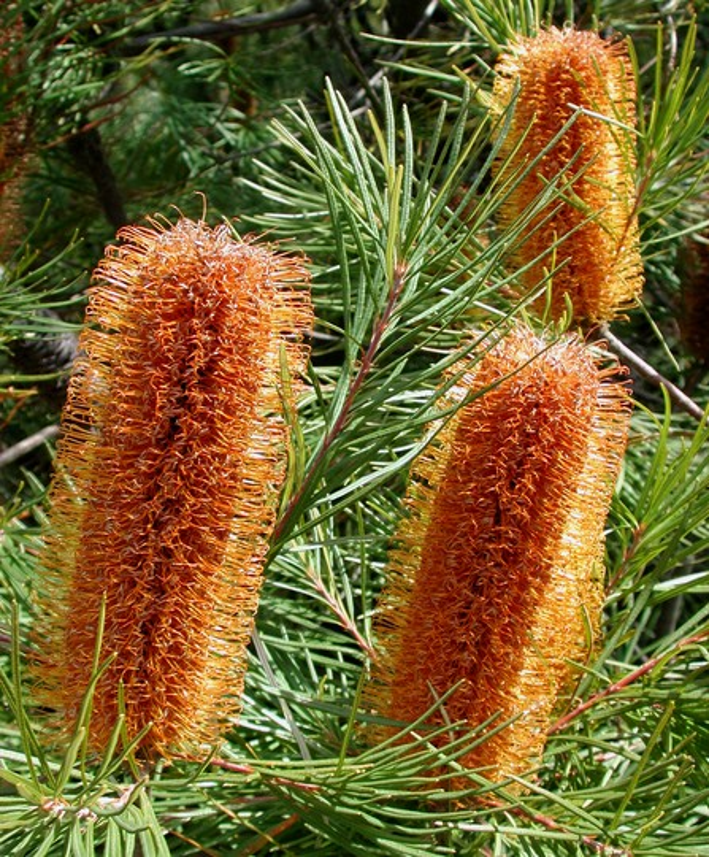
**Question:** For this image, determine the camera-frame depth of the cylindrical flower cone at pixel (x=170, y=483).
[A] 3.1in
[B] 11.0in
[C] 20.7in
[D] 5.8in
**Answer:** C

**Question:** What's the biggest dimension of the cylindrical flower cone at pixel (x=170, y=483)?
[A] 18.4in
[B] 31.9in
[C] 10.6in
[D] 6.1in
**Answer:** D

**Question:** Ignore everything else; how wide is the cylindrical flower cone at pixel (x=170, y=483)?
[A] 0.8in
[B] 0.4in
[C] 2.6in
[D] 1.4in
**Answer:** C

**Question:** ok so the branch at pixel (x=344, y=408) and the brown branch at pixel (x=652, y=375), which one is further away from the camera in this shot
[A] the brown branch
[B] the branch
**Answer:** A

